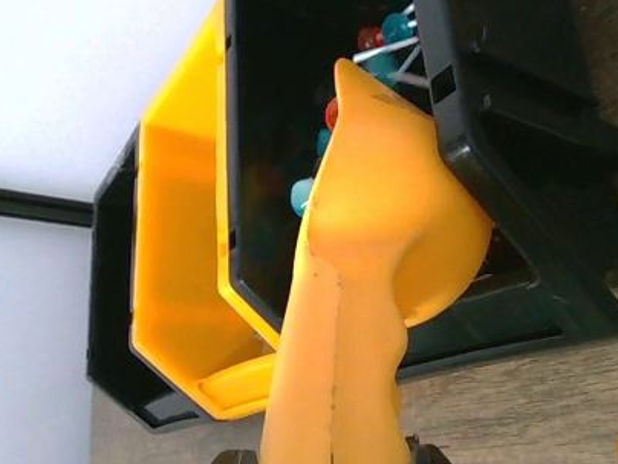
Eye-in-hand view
Ranking point x=231, y=294 and point x=381, y=447 by depth, the farther comes out as point x=231, y=294.
Going straight from point x=231, y=294 to point x=426, y=2 covers 5.0 in.
In camera coordinates, point x=377, y=111 has a depth of 5.8 in.
From the camera's viewpoint, the closer of point x=243, y=394 and point x=426, y=2 is point x=426, y=2.
The distance from point x=332, y=22 to point x=309, y=111 is 2.0 in.
From the viewpoint of this photo, point x=332, y=22 is 11.1 in away.
